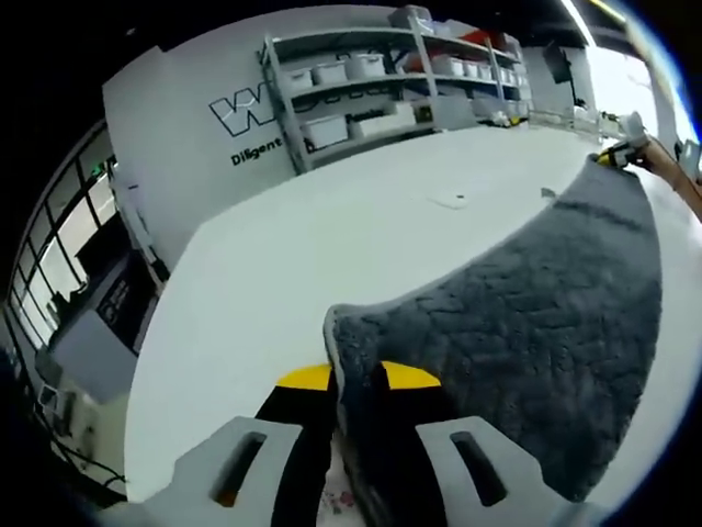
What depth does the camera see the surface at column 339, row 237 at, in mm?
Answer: 282 mm.
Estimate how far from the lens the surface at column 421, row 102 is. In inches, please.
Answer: 84.8 in.
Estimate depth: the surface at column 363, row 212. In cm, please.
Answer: 32.7 cm.
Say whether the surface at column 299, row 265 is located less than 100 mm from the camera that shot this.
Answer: No.
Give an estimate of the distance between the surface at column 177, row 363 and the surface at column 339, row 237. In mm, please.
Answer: 237 mm.
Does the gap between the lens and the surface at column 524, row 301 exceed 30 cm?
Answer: No.
